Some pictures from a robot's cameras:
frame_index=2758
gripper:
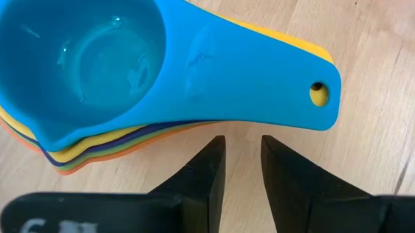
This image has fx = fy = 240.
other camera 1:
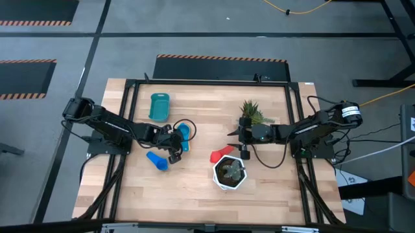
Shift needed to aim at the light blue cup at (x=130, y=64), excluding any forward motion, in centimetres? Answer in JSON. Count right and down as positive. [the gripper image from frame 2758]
{"right_cm": -5.0, "down_cm": -3.5}
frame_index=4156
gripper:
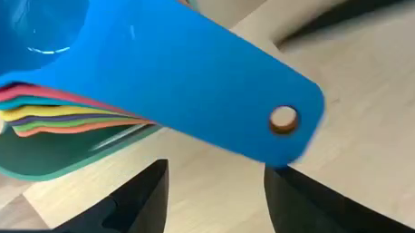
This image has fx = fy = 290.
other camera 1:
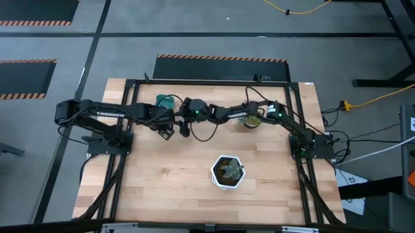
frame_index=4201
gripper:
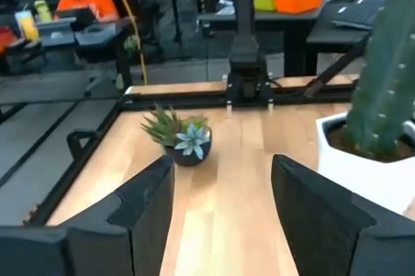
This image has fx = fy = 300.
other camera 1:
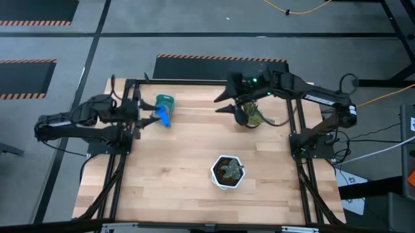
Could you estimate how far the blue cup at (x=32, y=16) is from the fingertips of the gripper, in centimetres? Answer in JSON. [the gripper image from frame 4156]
{"estimate_cm": 8.9}
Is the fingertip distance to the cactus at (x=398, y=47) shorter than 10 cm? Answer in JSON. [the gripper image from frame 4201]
{"estimate": false}
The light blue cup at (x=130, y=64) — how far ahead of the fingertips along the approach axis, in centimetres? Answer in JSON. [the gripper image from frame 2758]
{"estimate_cm": 0.8}
